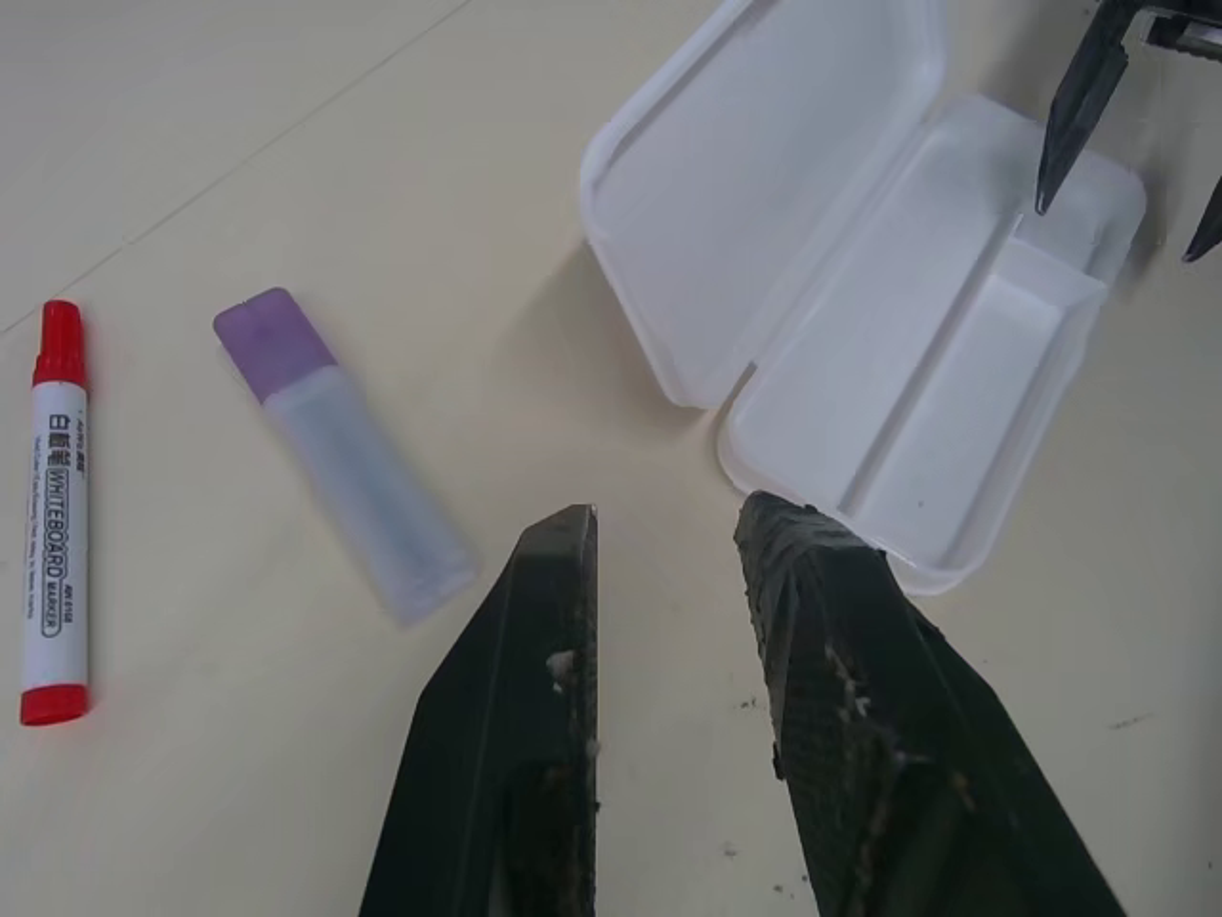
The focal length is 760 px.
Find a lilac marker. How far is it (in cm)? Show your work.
Position in the image: (392, 524)
Opposite edges: (308, 474), (379, 429)
Size in the image = √((379 − 308)² + (474 − 429)²) = 84 px
Physical size ≈ 2.4 cm
Distance from the camera = focal length × physical size ÷ size in the image = 760 × 2.4 ÷ 84 = 21.7 cm
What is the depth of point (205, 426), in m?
0.234
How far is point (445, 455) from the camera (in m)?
0.234
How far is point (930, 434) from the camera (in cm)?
24.5
